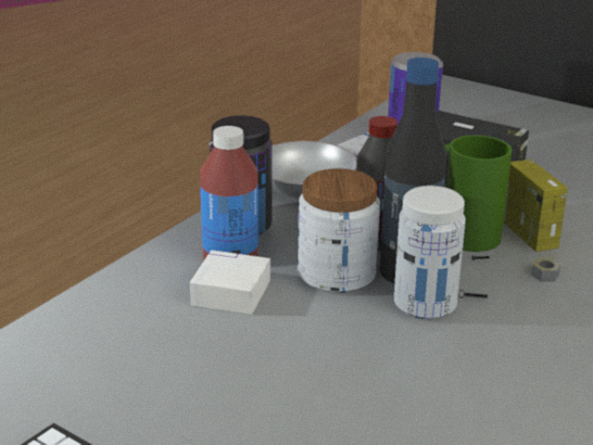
Input: Is the mug at <480, 187> less than 60 centimetres away from where the picture was taken? Yes or no?
Output: No
Input: How far are the jar at <338, 230> and the mug at <480, 187> from each other? No need to be exact. Don't use digits.
Output: Eighteen centimetres
Input: Estimate the true distance between the box at <535, 205> and the surface at <42, 128>. No need to be exact. Don't use digits.
Output: Two hundred forty-nine centimetres
Input: What depth does the camera see the jar at <338, 230> at? No need to be exact. Don't use digits.
Output: One hundred three centimetres
Input: For this image, determine the depth of the surface at <81, 252>. No need to be exact. Don't use digits.
Output: Two hundred sixty-six centimetres
Input: Can you tell if the surface at <346, 237> is more than 50 centimetres away from the camera? Yes or no?
Output: Yes
Input: In three-dimensional space, how far apart are the surface at <292, 208> and the surface at <503, 198>? No need to be exact. Don't use digits.
Output: Twenty-five centimetres
Input: Quick one: the surface at <116, 364> or the box at <535, 205>, which is farther out from the camera?
Output: The box at <535, 205>
